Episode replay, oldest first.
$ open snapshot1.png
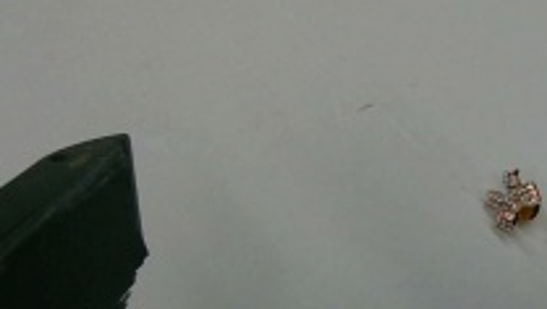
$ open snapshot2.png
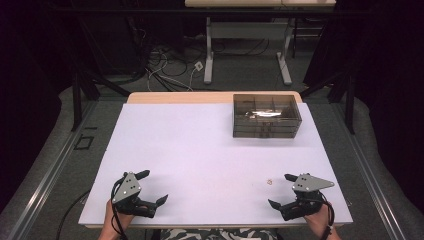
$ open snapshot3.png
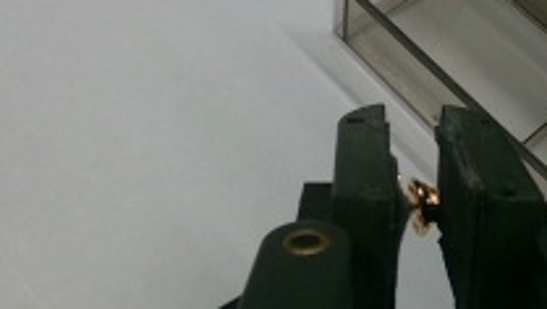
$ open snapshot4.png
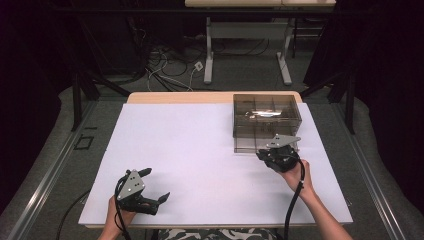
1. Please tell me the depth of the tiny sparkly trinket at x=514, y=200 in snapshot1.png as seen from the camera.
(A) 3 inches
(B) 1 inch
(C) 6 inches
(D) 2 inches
(C) 6 inches
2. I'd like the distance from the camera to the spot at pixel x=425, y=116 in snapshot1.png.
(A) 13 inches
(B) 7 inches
(B) 7 inches
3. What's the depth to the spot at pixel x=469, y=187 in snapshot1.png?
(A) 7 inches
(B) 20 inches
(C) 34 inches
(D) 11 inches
(A) 7 inches
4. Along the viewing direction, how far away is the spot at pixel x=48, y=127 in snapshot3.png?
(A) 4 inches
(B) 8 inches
(B) 8 inches
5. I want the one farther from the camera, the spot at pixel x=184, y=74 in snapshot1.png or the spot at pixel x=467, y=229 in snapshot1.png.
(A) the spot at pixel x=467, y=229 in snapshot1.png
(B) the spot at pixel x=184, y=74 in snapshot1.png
(B) the spot at pixel x=184, y=74 in snapshot1.png
